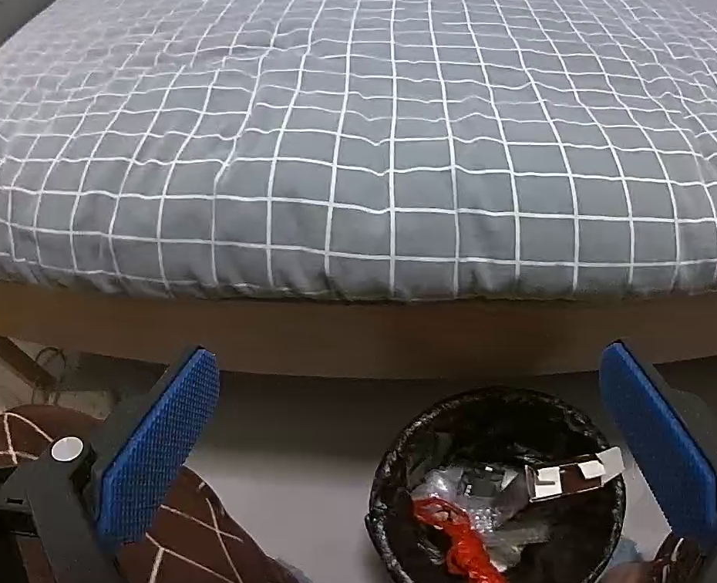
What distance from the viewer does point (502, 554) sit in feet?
1.97

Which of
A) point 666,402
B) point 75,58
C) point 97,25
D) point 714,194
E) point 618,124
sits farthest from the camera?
point 97,25

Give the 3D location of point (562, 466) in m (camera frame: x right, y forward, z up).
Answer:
(0.217, 0.465, -0.200)

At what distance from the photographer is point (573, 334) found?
0.45m

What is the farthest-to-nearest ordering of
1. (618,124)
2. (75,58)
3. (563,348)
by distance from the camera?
1. (75,58)
2. (563,348)
3. (618,124)

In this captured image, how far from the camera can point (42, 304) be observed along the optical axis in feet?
1.62

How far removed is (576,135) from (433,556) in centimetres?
52.2

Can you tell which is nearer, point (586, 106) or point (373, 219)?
point (373, 219)

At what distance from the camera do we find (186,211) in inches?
14.44

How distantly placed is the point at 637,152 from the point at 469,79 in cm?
18.9

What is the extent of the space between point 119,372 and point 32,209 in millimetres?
545

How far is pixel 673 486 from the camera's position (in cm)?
7.2

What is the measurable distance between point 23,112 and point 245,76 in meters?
0.30

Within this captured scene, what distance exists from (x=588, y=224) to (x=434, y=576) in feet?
1.36

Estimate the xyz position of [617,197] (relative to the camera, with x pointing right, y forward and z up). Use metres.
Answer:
(0.209, 0.338, 0.072)

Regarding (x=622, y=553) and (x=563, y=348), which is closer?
(x=563, y=348)

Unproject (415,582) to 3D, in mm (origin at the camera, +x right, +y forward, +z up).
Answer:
(49, 419, -302)

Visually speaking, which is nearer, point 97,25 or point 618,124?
point 618,124

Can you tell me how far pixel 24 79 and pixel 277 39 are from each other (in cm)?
38.9

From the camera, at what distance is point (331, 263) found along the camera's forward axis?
1.181ft

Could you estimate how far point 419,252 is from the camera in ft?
1.15

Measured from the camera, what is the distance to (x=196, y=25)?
55.8 cm

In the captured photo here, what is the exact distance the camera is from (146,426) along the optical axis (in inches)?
3.45
